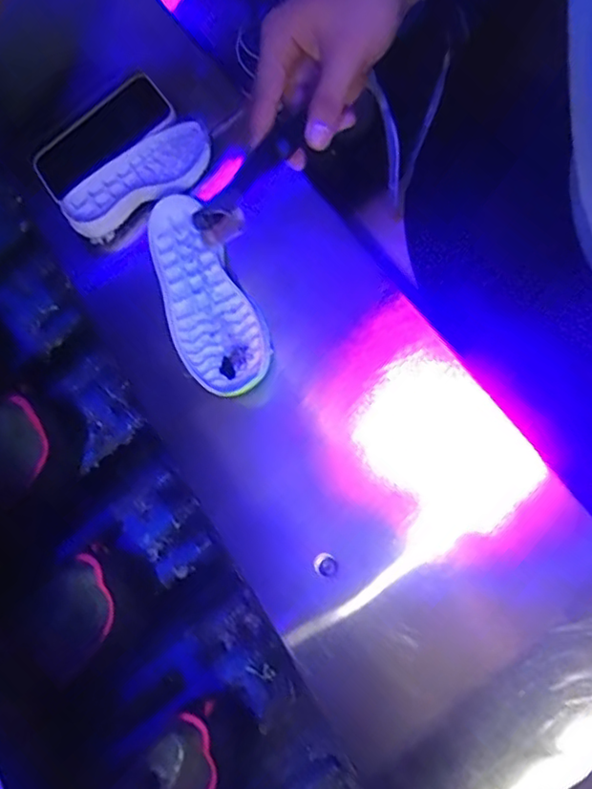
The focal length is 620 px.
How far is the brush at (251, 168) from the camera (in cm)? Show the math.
Edges: (307, 106), (201, 231)
Real size parallel to the image plane: about 10.7 cm
Apparent size = sqrt((307 - 201)^2 + (231 - 106)^2) = 164 px
Distance = focal length * real size / apparent size = 620 * 10.7 / 164 = 40.5 cm
